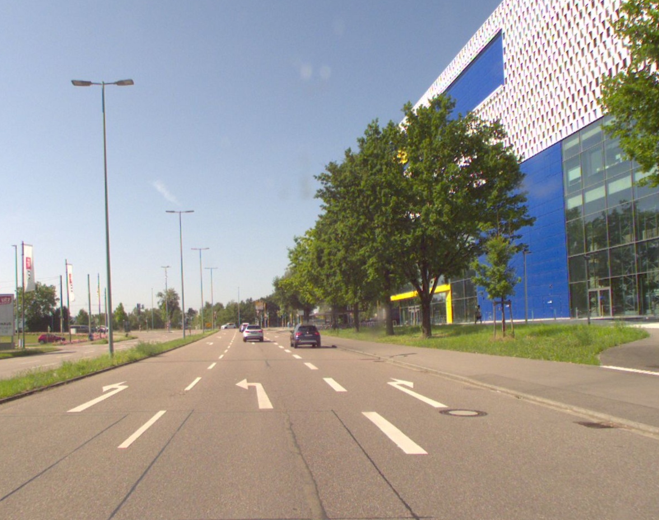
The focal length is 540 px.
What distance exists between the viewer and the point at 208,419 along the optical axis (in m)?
8.24

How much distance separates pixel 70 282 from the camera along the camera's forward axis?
7017cm

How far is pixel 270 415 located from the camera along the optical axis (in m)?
8.47

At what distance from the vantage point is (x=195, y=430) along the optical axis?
287 inches

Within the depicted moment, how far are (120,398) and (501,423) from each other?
7.31m

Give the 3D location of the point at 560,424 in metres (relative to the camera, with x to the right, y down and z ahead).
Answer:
(3.29, 2.37, 8.10)

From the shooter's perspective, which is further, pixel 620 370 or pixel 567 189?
pixel 567 189

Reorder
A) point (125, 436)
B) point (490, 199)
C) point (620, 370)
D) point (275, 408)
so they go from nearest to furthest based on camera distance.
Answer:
point (125, 436) → point (275, 408) → point (620, 370) → point (490, 199)

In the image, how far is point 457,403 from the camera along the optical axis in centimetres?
1000

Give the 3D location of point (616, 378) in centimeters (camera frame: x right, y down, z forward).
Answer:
(604, 256, 1222)

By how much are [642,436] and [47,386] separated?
39.6 ft

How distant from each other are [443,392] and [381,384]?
1859 mm

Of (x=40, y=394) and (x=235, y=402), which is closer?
(x=235, y=402)

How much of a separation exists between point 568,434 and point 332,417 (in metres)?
3.27

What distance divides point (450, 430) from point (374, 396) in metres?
3.59

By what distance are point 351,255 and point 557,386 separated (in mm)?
33067

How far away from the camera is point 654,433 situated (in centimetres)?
755

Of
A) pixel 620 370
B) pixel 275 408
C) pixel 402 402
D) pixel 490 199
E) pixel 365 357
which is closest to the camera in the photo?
pixel 275 408

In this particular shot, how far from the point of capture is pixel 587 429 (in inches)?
306

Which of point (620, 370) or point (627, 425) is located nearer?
point (627, 425)

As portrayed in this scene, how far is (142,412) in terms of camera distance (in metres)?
8.67

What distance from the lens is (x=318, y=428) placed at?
24.8 ft

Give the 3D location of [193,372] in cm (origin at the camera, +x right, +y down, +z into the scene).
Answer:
(-434, 349, 1643)
